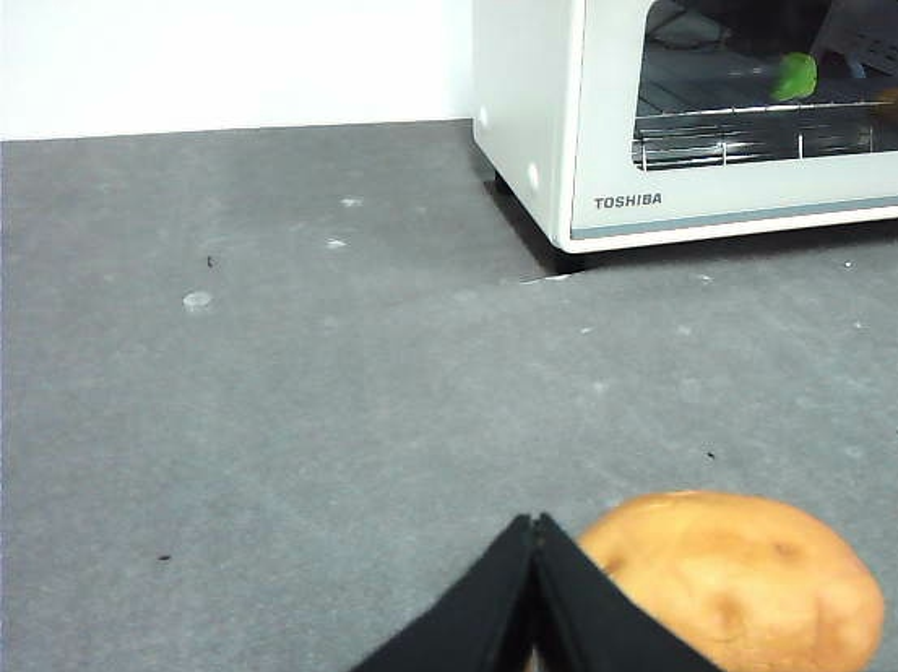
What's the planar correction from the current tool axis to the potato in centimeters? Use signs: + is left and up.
(-5.3, -4.2)
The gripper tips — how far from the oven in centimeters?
35.6
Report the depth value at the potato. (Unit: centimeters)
19.1
